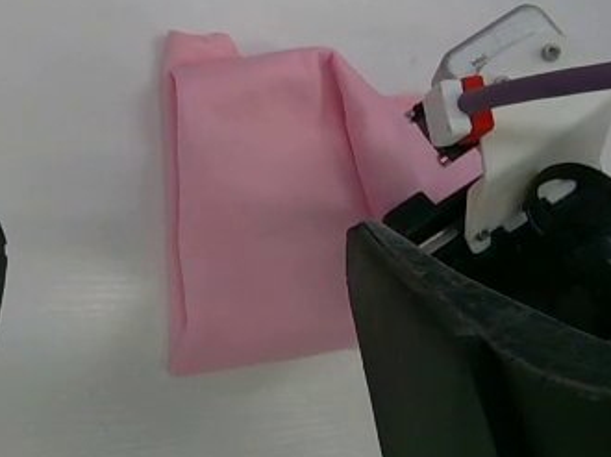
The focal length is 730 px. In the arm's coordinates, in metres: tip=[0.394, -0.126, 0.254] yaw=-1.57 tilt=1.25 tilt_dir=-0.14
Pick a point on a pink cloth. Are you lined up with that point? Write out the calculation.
Pink cloth: pixel (287, 150)
Spot straight below the gripper: (13, 330)
Gap right in the picture ≈ 0.153 m
Gap up in the picture ≈ 0.110 m
Picture right, in the arm's axes = (cos(yaw), sin(yaw)) = (cos(-1.57), sin(-1.57)) = (0.001, -1.000)
Picture up, in the arm's axes = (-sin(yaw), cos(yaw)) = (1.000, 0.001)
Move = gap right × picture right + gap up × picture up = 0.153 × (0.001, -1.000) + 0.110 × (1.000, 0.001) = (0.110, -0.153) m
Target = tip + move = (0.394, -0.126) + (0.110, -0.153) = (0.504, -0.279) m
Distance to move = √(0.110² + (-0.153)²) = 0.188 m
Lined up (within 0.02 m)? 0.188 ≥ 0.02, so no
